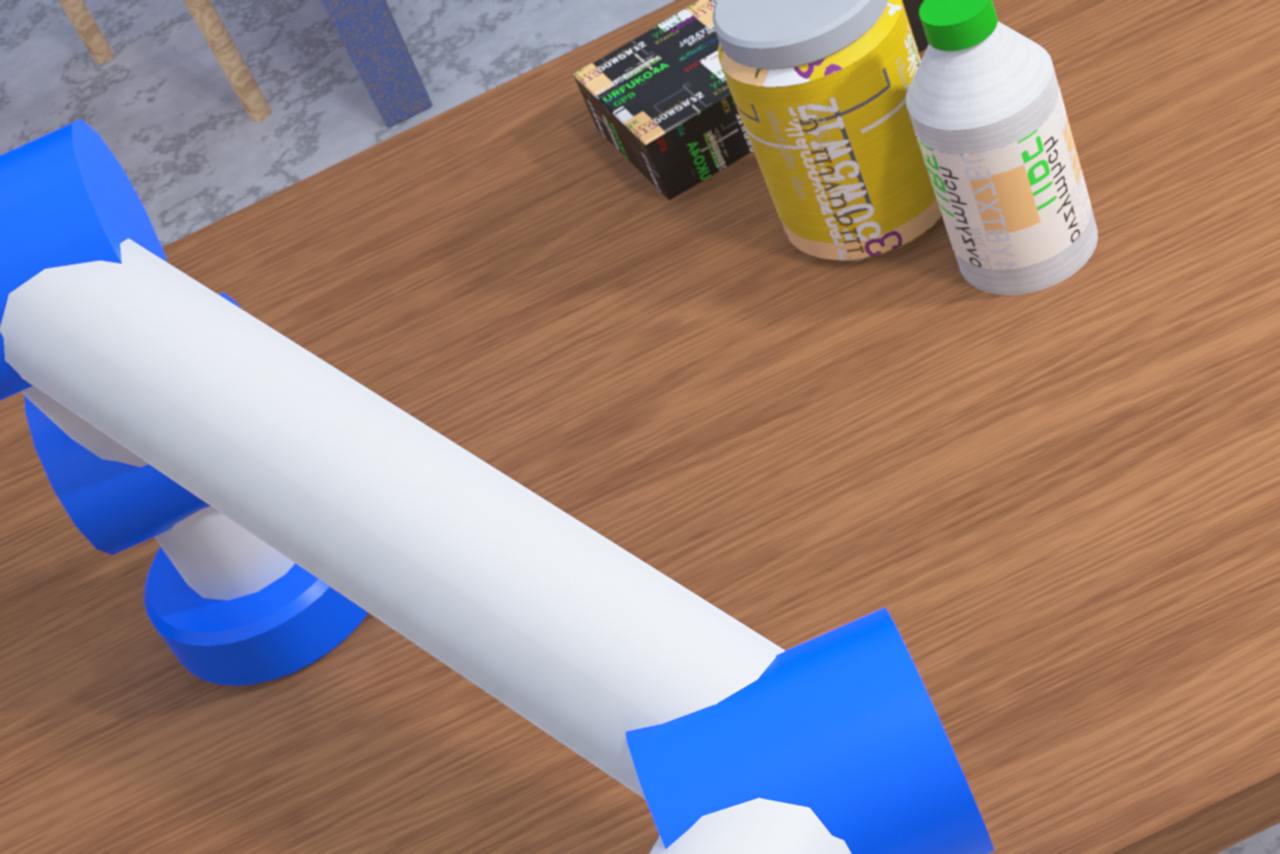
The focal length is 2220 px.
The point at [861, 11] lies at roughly 37.5 inches from the camera.
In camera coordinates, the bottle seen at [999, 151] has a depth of 36.4 inches.
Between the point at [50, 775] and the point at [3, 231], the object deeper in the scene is the point at [50, 775].
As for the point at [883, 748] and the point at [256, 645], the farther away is the point at [256, 645].
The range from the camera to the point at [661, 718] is 26.4 inches.
